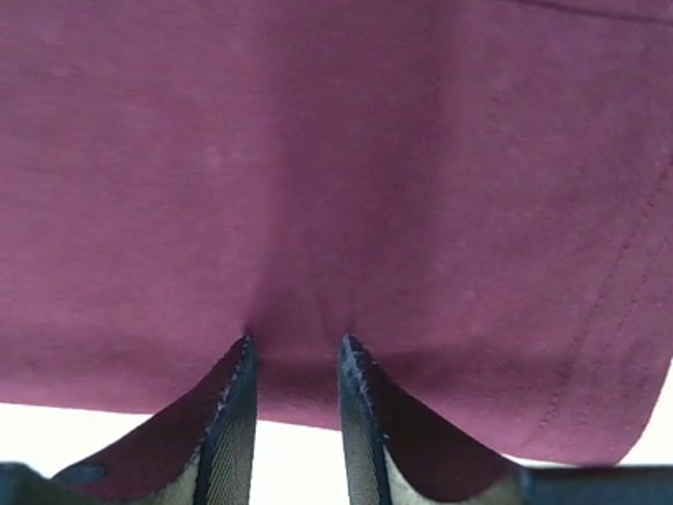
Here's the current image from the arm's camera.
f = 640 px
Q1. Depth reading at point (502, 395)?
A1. It's about 15cm away.

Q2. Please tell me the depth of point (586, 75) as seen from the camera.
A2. About 11cm from the camera.

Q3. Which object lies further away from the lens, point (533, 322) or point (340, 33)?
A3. Point (533, 322), by depth.

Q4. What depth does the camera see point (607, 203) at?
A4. It's roughly 12cm from the lens.

